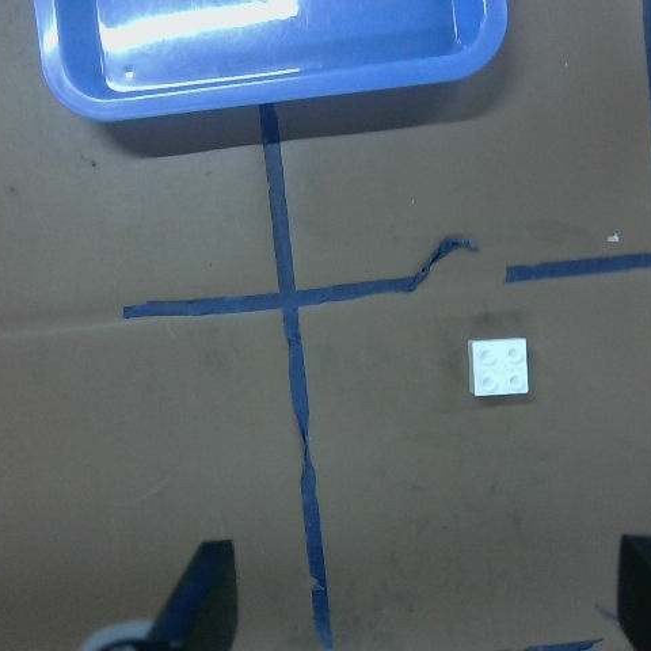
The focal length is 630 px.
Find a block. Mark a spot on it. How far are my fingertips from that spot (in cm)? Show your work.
Where the fingertips would meet: pixel (424, 556), depth ≈ 16.0 cm
Block: pixel (497, 360), depth ≈ 36.8 cm
Forward = object depth - fingertip depth = 36.8 - 16.0 = 20.8 cm
Right of the fingertips ≈ 5.6 cm
Down from the fingertips ≈ -3.7 cm
Distance = √(forward² + right² + down²) = √(20.8² + 5.6² + (-3.7)²) = 21.9 cm
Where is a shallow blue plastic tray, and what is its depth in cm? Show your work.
Location: (122, 60)
Edges: (42, 60), (487, 60)
Size in the image = 487 - 42 = 445 px
Actual size ≈ 25.0 cm
Depth = focal length × actual size / size in the image = 630 × 25.0 / 445 = 35.4 cm
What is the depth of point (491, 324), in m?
0.39
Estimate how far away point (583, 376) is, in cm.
38.9
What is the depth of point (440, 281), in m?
0.39
